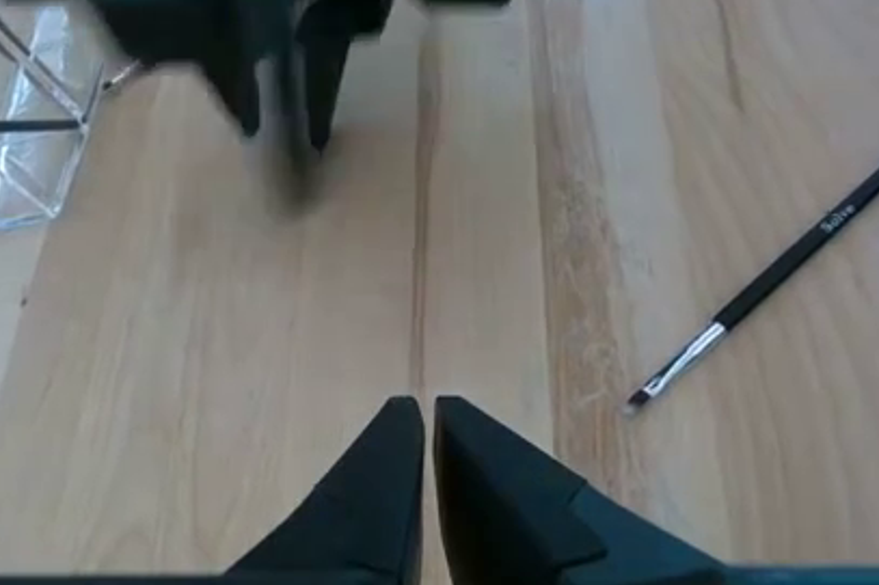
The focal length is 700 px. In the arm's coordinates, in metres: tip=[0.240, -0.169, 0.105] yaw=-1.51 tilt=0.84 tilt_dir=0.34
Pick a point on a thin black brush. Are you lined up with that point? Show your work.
Thin black brush: pixel (798, 257)
Where the gripper would land if lowered vertically: (498, 523)
Error right in the picture: about 0.098 m
Error up in the picture: about 0.073 m
Picture right, in the arm's axes = (cos(yaw), sin(yaw)) = (cos(-1.51), sin(-1.51)) = (0.061, -0.998)
Picture up, in the arm's axes = (-sin(yaw), cos(yaw)) = (0.998, 0.061)
Move = error right * picture right + error up * picture up = 0.098 * (0.061, -0.998) + 0.073 * (0.998, 0.061) = (0.079, -0.093) m
Goal = tip + move = (0.240, -0.169) + (0.079, -0.093) = (0.319, -0.262) m
Length of the move = sqrt(0.079^2 + (-0.093)^2) = 0.122 m
Lined up (within 0.02 m)? 0.122 >= 0.02, so no
